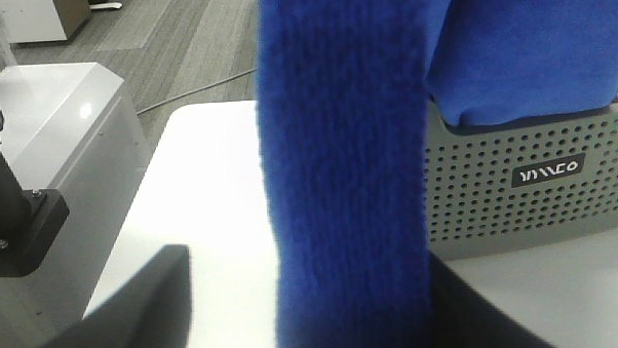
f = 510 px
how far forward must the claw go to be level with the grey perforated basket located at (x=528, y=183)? About 26.4 centimeters
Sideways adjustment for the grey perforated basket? Right: 19.3 centimeters
